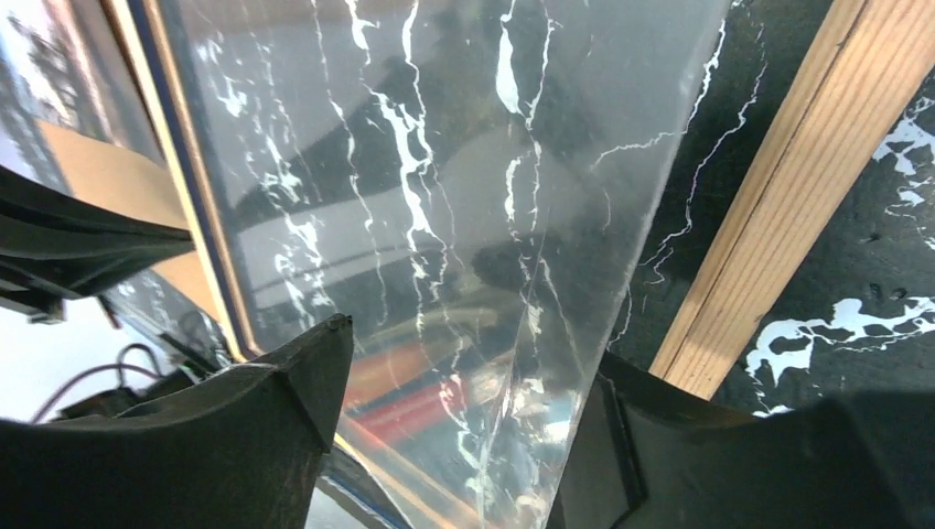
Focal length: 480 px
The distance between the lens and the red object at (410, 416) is 32 cm.
